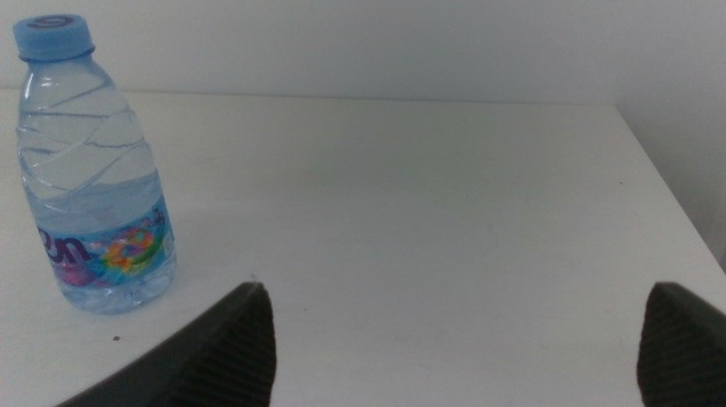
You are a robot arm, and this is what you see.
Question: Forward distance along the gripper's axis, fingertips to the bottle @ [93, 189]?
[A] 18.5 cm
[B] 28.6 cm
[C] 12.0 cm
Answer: A

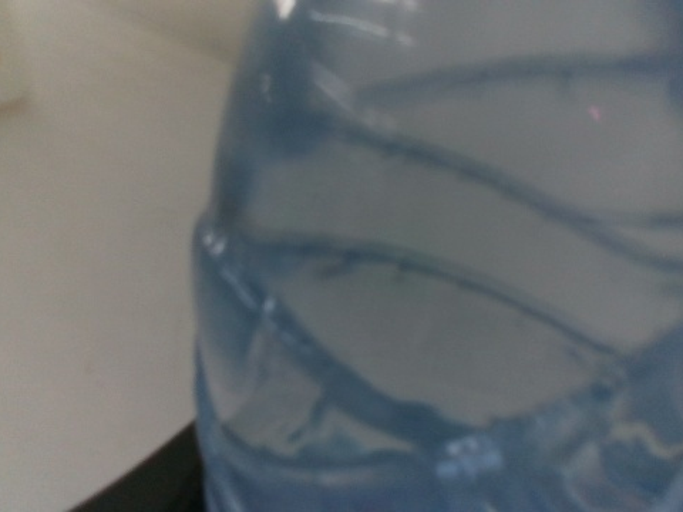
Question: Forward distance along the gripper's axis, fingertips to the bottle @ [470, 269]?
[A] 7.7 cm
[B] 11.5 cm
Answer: B

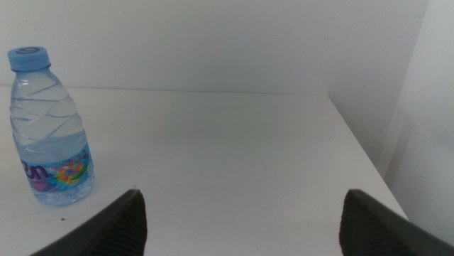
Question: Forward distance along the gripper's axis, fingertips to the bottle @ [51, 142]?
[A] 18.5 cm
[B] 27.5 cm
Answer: A

